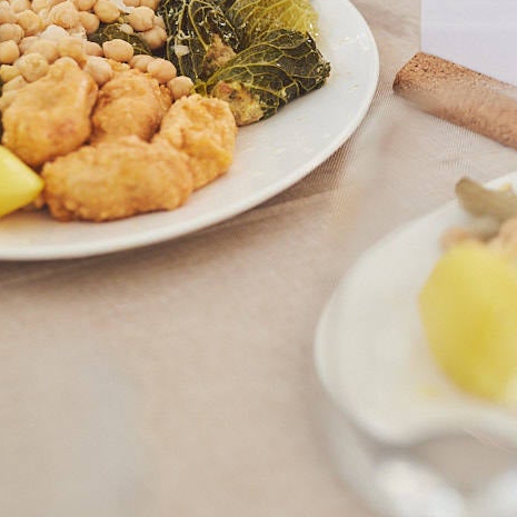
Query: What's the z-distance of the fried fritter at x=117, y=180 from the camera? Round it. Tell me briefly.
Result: 73 cm.
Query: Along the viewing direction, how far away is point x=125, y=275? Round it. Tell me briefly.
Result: It's roughly 74 cm from the lens.
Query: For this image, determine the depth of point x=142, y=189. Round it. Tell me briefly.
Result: Close to 74 cm.
